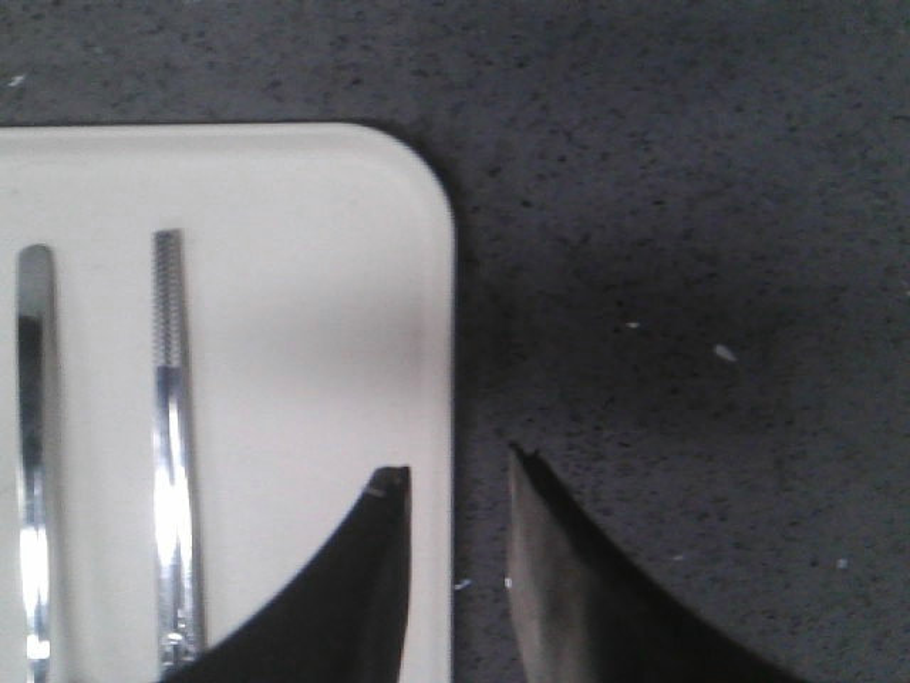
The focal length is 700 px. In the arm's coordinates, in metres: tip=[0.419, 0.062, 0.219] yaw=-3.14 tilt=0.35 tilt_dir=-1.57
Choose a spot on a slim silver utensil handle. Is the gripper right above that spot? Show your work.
Slim silver utensil handle: pixel (181, 633)
Spot straight below the gripper: (465, 424)
Error right in the picture ~ -0.089 m
Error up in the picture ~ -0.062 m
Picture right, in the arm's axes = (cos(yaw), sin(yaw)) = (cos(-3.14), sin(-3.14)) = (-1.000, -0.002)
Picture up, in the arm's axes = (-sin(yaw), cos(yaw)) = (0.002, -1.000)
Move = error right * picture right + error up * picture up = -0.089 * (-1.000, -0.002) + (-0.062) * (0.002, -1.000) = (0.089, 0.062) m
New position = tip + move = (0.419, 0.062) + (0.089, 0.062) = (0.508, 0.124) m
Length of the move = sqrt(0.089**2 + 0.062**2) = 0.108 m
Lined up (within 0.02 m)? 0.108 >= 0.02, so no
